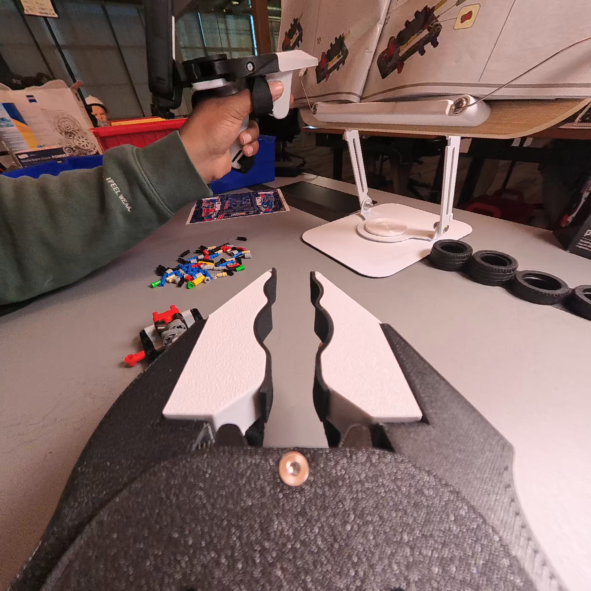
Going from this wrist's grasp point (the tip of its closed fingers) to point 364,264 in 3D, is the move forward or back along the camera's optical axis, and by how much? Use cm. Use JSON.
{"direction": "forward", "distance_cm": 16.6}

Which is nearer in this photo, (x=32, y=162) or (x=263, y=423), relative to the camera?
(x=263, y=423)

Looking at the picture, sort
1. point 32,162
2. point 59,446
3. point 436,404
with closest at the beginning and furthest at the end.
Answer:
point 436,404 < point 59,446 < point 32,162

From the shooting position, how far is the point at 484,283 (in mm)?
274

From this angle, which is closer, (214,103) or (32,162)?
(214,103)

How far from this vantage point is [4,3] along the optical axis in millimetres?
3987

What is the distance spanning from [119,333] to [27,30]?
755.8cm

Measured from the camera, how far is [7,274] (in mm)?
265

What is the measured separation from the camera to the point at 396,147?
5.207 feet

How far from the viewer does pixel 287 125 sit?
11.039 ft

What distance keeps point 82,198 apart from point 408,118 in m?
0.345

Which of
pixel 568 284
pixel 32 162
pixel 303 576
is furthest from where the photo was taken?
pixel 32 162

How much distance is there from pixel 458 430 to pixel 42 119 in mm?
1405

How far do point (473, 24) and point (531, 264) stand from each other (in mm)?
251

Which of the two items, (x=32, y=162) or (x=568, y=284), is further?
(x=32, y=162)

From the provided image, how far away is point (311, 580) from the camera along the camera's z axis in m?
0.037

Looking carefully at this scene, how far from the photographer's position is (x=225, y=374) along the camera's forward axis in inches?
2.90

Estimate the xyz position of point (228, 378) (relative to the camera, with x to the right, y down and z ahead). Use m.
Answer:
(-0.020, 0.024, 0.072)

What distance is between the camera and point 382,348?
0.271ft

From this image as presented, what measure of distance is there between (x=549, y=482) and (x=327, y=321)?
0.534 ft

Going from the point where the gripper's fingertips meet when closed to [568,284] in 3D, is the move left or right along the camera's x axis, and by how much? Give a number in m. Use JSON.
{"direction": "right", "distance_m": 0.293}

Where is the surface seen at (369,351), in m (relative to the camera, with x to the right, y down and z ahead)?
(0.024, 0.018, 0.081)

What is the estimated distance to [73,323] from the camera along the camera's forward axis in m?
0.270

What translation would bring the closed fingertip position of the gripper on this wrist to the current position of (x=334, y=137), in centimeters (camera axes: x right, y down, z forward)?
(31.6, -127.0, 186.3)

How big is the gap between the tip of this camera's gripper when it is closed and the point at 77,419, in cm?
19.6

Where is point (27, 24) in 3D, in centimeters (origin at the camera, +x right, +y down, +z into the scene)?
(-456.8, -462.1, 423.2)

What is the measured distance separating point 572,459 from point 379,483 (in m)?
0.185
